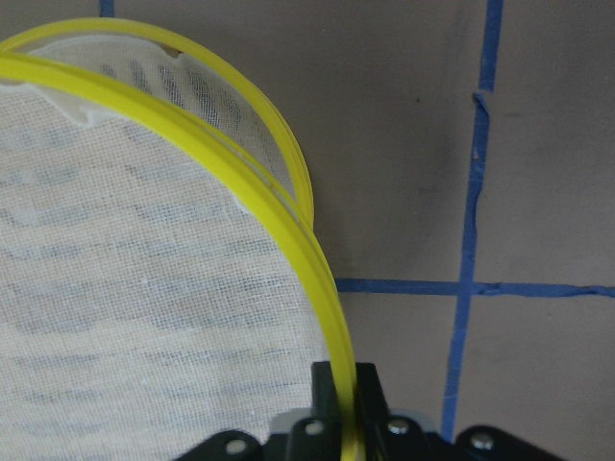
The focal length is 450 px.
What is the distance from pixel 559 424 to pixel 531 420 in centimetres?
2.2

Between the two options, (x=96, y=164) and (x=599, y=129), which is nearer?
(x=96, y=164)

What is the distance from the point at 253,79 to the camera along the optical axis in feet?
0.936

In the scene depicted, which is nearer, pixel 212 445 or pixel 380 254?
pixel 212 445

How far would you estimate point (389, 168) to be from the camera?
0.974ft

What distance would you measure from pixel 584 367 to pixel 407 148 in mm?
209

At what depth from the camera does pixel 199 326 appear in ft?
0.540

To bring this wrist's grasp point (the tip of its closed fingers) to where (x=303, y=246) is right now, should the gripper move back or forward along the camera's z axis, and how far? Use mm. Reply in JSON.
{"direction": "back", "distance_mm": 30}

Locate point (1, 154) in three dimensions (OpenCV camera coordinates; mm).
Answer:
(-104, -26, 150)

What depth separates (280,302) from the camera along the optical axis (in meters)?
0.160

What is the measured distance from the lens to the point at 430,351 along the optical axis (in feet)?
1.061

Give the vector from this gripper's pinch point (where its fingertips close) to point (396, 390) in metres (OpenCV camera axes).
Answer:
(0.052, 0.061, 0.170)

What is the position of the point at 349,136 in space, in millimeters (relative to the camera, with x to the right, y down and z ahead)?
(26, -61, 293)

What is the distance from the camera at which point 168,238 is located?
0.522ft

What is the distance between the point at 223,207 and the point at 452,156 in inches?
7.53

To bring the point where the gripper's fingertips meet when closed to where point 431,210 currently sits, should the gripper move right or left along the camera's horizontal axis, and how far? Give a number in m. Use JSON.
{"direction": "right", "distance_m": 0.071}

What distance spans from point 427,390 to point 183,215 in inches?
9.84

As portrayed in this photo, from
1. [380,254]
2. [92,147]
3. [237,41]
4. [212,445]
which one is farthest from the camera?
[380,254]

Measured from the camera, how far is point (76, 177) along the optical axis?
0.154 meters

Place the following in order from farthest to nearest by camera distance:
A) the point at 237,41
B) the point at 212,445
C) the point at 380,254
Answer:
the point at 380,254 > the point at 237,41 > the point at 212,445

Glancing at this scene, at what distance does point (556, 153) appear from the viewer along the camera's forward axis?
295 millimetres

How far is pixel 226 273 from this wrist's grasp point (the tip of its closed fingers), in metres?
0.059

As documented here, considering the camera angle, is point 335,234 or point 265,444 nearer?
point 265,444

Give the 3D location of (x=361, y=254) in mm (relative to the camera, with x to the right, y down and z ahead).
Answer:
(36, 16, 309)

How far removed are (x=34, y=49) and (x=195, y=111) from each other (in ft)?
0.326

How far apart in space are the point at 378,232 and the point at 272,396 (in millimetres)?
162

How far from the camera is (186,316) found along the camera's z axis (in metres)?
0.164
